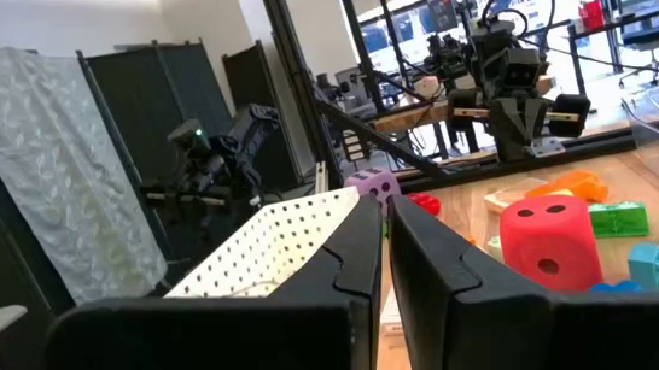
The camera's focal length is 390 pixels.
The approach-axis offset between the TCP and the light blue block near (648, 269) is 186 millimeters.
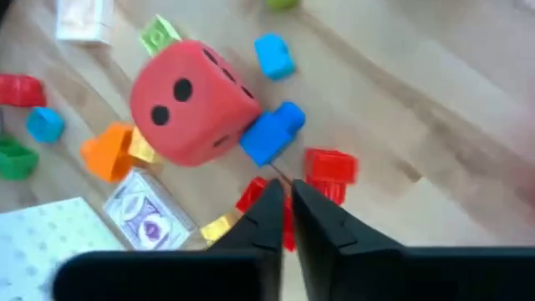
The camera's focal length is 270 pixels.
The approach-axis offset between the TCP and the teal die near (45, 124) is 223 millimeters.
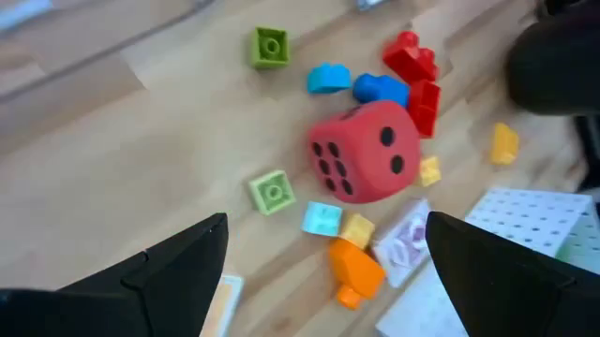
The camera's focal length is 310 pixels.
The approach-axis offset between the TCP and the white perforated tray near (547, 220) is 227 millimeters.
